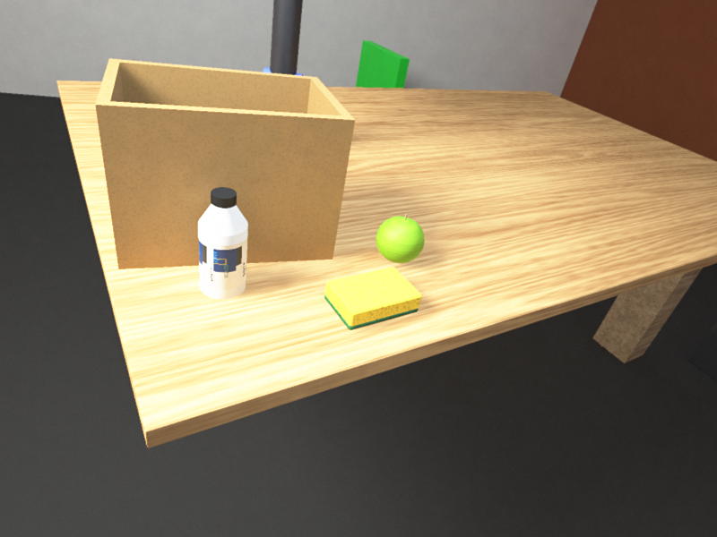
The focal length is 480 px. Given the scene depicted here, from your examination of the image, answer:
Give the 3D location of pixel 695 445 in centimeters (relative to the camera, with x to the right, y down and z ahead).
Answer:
(122.3, 64.3, 175.2)

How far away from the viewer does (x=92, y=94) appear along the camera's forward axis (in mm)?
1172

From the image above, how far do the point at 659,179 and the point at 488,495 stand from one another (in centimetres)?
104.1

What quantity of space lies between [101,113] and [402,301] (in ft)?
1.372

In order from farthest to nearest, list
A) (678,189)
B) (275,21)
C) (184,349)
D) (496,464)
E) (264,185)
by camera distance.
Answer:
(496,464) → (678,189) → (275,21) → (264,185) → (184,349)

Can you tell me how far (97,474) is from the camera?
1.310m

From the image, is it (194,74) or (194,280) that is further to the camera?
(194,74)

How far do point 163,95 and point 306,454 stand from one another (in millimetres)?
1122

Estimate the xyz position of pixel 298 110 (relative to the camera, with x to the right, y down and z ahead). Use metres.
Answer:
(-0.099, -0.258, 0.786)

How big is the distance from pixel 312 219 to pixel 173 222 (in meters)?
0.187

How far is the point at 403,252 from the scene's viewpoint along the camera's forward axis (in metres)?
0.732

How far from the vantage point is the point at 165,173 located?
1.935 feet

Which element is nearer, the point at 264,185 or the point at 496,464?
the point at 264,185

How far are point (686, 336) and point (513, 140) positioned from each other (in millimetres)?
1593

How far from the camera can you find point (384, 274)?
686mm

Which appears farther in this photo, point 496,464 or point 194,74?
point 496,464

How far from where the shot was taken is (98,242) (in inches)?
27.10

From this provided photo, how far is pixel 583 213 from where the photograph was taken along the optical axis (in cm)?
106.3

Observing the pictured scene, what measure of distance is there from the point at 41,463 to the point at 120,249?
103.8 centimetres

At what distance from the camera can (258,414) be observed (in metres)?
1.553

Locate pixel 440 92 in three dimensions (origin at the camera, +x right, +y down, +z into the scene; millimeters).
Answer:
(302, -649, 1778)

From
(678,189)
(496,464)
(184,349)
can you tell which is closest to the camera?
(184,349)

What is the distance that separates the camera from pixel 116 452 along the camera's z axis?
1.371m
